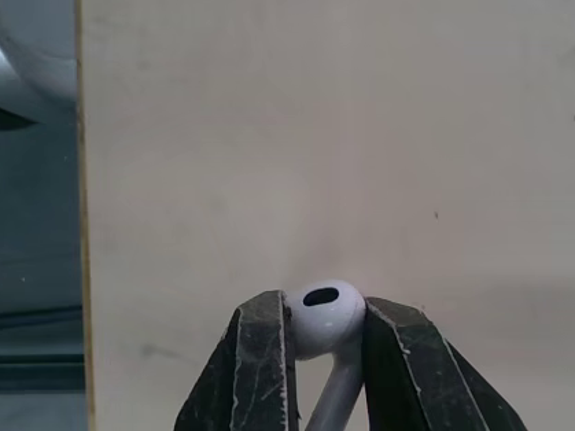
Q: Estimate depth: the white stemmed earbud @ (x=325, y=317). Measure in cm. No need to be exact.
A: Around 10cm
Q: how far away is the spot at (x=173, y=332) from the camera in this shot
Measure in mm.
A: Around 105mm
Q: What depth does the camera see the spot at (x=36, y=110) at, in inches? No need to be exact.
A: Around 10in
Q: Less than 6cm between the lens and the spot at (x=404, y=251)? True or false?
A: False
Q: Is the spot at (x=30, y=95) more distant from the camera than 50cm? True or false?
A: False
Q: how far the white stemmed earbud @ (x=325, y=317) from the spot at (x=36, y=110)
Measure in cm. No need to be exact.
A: Around 21cm
